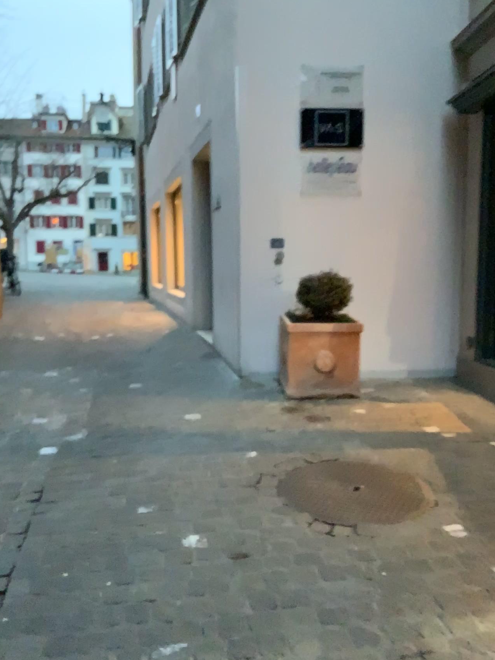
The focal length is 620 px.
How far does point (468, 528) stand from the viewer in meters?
2.51

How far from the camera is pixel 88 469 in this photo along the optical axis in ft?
10.6

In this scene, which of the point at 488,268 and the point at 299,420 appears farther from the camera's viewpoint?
the point at 488,268

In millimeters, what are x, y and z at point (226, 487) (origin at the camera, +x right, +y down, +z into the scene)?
(-101, 755, 2988)

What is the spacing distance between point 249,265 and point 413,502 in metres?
2.63

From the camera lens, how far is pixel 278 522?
8.60 feet

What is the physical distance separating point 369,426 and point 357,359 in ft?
3.05

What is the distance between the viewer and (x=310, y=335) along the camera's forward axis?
4.47 meters

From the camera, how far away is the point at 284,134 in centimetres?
495

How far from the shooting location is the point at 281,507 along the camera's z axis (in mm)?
2763

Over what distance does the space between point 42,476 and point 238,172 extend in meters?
2.83

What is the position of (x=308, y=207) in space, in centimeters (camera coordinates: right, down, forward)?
(49, -98, 497)

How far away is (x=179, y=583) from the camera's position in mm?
2176

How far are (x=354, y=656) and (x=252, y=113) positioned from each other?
4.13 meters

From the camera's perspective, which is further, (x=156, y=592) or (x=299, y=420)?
(x=299, y=420)

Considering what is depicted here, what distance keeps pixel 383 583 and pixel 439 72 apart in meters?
4.15

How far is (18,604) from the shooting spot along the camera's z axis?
209 cm

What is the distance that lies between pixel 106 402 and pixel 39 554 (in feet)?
6.77

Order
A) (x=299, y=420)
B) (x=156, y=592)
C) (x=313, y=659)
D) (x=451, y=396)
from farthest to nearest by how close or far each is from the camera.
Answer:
(x=451, y=396) > (x=299, y=420) > (x=156, y=592) > (x=313, y=659)

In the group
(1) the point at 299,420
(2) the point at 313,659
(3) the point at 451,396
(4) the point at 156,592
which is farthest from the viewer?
(3) the point at 451,396

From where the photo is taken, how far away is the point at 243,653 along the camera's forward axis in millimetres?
1827

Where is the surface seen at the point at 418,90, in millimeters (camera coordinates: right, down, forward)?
(1362, -1901, 4896)

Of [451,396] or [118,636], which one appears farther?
[451,396]
